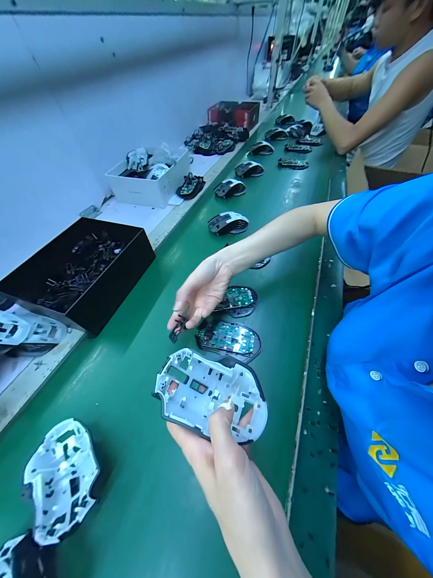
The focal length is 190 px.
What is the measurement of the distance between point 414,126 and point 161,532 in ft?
4.419

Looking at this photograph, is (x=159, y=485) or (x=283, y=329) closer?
(x=159, y=485)

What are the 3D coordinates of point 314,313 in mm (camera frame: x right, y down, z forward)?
(195, 48, 377)

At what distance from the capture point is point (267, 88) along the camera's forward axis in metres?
1.287

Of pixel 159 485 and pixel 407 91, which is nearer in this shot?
pixel 159 485

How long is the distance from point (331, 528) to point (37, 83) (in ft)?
3.172

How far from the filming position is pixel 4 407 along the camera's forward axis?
302mm

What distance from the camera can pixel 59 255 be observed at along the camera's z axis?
432 millimetres

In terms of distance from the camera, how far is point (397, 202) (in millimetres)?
214

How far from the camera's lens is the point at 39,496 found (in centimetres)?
21.5

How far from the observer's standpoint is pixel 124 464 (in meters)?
0.263

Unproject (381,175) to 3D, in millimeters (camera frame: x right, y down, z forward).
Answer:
(504, -346, 577)

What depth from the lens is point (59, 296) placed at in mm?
405

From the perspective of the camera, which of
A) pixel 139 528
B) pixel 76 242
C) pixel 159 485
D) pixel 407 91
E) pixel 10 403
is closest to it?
pixel 139 528

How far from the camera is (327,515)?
0.220m

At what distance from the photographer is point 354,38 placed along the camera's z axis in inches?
62.65

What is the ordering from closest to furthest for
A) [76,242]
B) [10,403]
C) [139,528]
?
[139,528]
[10,403]
[76,242]

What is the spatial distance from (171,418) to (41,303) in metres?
0.379

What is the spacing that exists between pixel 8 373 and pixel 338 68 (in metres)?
2.991

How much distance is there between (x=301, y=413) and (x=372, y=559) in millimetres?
1003

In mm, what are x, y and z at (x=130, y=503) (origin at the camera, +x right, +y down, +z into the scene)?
(-108, 268, 236)

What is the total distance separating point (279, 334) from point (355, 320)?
174mm

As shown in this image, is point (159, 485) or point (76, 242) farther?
point (76, 242)
